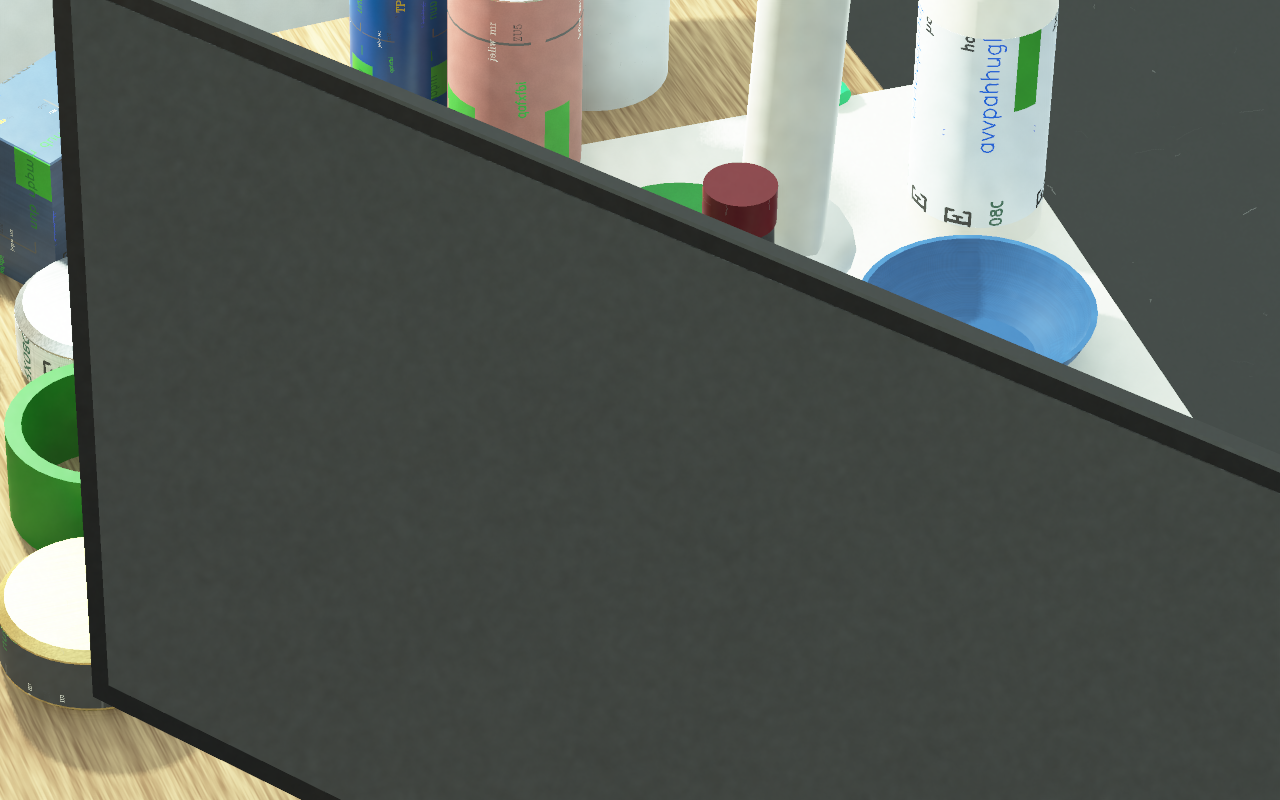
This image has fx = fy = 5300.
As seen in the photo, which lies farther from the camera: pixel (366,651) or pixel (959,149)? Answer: pixel (959,149)
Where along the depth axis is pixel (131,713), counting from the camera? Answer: 2.1 m
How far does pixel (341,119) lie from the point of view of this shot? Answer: 1.8 m
